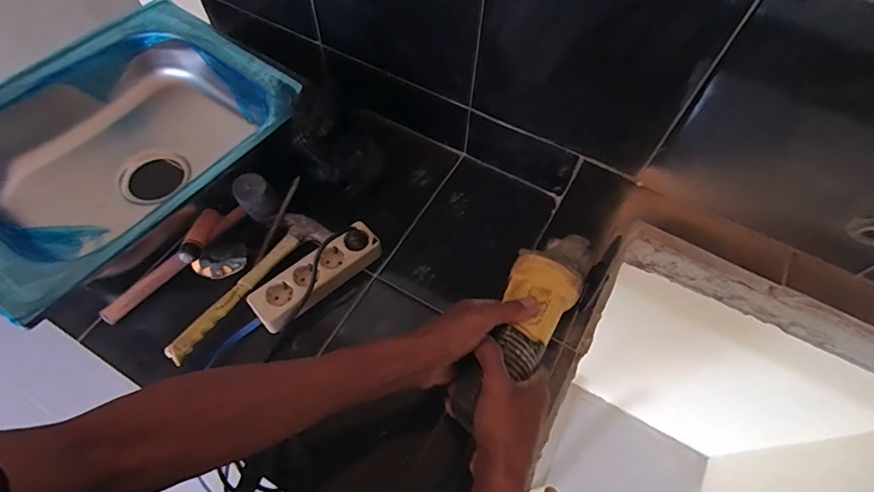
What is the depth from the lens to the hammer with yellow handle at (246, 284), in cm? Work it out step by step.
Opposite edges: (163, 352), (315, 220)
True size across the view ≈ 28.9 cm
Size in the image = √((315 − 163)² + (352 − 220)²) = 201 px
Focal length ≈ 450 px
Distance from the camera = focal length × true size ÷ size in the image = 450 × 28.9 ÷ 201 = 64.7 cm
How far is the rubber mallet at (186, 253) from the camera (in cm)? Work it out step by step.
Opposite edges: (99, 313), (273, 192)
True size across the view ≈ 30.7 cm
Size in the image = √((273 − 99)² + (313 − 192)²) = 212 px
Distance from the camera = focal length × true size ÷ size in the image = 450 × 30.7 ÷ 212 = 65.2 cm
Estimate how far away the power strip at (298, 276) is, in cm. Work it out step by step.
Opposite edges: (258, 319), (374, 233)
True size across the view ≈ 21.2 cm
Size in the image = √((374 − 258)² + (319 − 233)²) = 144 px
Distance from the camera = focal length × true size ÷ size in the image = 450 × 21.2 ÷ 144 = 66.2 cm
